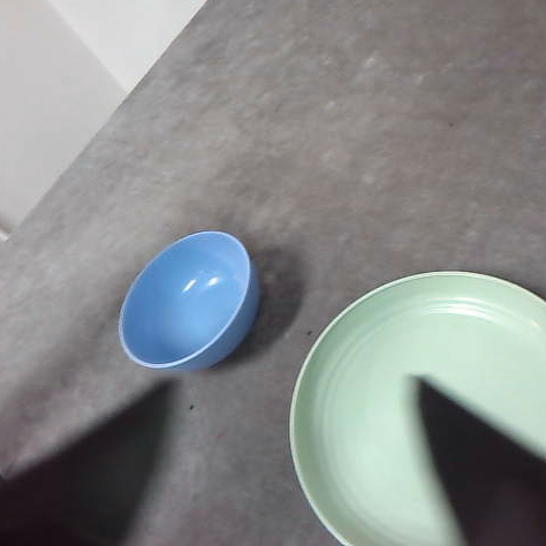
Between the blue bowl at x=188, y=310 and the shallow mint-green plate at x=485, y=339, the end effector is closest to the shallow mint-green plate.
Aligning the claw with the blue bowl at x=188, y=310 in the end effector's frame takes 4.0 inches left and 5.9 inches down.
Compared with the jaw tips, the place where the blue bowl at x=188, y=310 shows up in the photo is higher.
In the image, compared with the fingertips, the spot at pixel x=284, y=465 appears lower.
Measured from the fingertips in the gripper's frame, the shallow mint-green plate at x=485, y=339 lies 5.3 inches right, 4.1 inches down and 8.5 inches forward.
